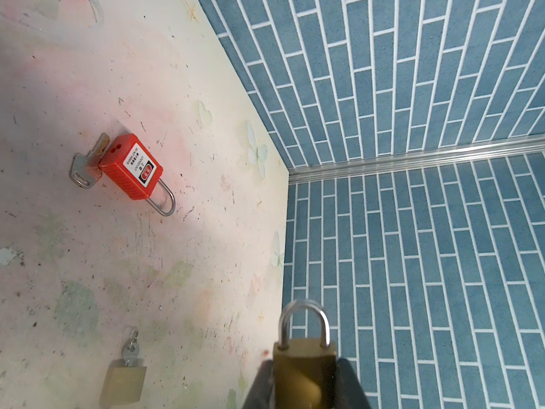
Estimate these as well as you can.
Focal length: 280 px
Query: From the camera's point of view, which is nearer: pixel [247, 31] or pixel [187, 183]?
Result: pixel [187, 183]
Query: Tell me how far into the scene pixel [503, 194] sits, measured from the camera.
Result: 24.7 inches
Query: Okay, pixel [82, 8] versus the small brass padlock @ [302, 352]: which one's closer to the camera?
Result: the small brass padlock @ [302, 352]
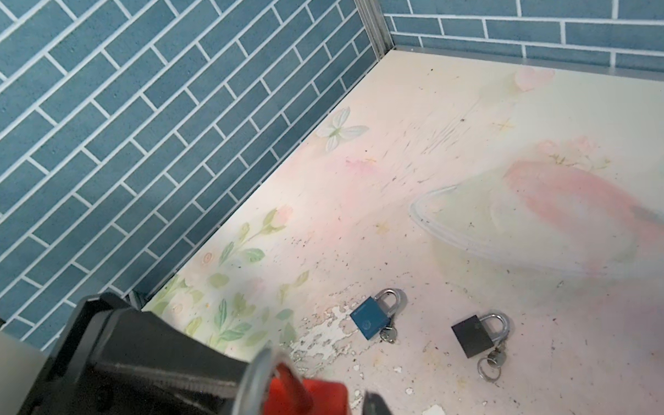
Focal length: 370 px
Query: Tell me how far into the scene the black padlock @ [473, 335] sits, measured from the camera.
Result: 15.5 inches
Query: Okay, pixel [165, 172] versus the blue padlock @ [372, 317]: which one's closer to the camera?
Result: the blue padlock @ [372, 317]
